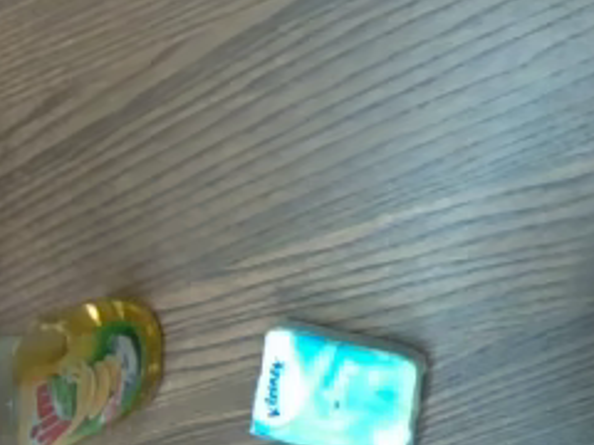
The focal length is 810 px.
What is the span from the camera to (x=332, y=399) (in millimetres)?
376

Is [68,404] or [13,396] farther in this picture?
[68,404]

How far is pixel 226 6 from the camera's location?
411 millimetres

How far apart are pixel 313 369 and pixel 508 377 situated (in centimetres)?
9.1

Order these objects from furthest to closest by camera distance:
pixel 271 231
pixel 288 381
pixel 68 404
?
pixel 271 231 → pixel 288 381 → pixel 68 404

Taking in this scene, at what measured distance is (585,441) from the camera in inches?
14.42

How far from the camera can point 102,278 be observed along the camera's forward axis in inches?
17.48

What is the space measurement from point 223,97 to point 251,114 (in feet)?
0.057

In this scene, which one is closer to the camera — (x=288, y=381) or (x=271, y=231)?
(x=288, y=381)

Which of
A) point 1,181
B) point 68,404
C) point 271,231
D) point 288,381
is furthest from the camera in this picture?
point 1,181

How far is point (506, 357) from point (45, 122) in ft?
0.894

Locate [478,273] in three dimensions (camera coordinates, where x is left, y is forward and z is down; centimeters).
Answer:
(-8.7, 37.8, 2.4)

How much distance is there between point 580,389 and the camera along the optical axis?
0.365m

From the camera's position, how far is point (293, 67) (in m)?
0.401

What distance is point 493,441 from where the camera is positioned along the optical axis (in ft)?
1.248

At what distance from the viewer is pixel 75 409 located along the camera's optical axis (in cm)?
36.3

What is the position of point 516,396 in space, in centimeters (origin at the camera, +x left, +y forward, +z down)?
(-10.3, 37.6, 8.1)

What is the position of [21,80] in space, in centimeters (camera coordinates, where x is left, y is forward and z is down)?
(15.0, 45.3, -7.9)

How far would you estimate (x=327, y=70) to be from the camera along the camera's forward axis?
0.395 m

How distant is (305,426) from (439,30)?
0.643 ft

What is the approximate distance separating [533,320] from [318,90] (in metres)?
0.152

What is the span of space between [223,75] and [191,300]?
117mm

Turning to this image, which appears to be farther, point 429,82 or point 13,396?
point 429,82
